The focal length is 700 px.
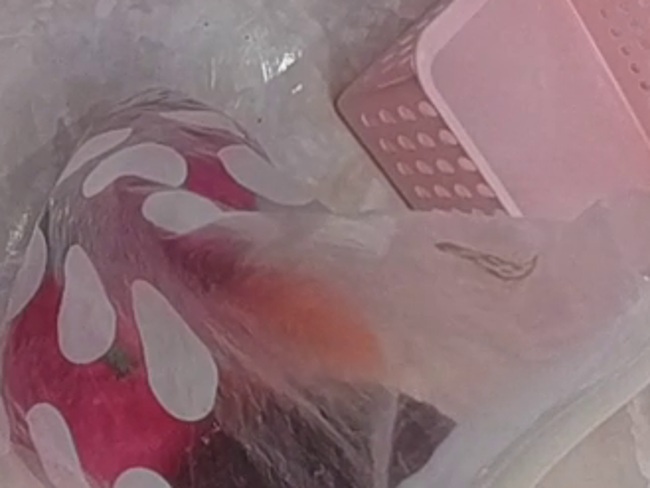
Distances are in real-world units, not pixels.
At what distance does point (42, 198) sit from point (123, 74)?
63 mm

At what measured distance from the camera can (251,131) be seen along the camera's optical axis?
0.316m

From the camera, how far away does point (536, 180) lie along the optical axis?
0.401 metres

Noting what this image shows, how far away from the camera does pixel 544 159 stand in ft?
1.323

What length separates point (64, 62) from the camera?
274 mm

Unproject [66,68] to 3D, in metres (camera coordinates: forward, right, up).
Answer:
(0.274, -0.110, 0.072)

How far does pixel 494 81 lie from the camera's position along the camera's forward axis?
385mm

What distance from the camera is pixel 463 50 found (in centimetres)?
37.3

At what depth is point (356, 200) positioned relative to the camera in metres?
0.344

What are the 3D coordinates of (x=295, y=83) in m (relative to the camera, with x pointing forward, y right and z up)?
(0.327, -0.015, 0.076)

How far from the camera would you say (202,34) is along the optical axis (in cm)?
30.4

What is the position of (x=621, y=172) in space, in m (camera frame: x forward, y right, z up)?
(0.442, 0.200, 0.047)

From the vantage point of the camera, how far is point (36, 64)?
0.268 meters
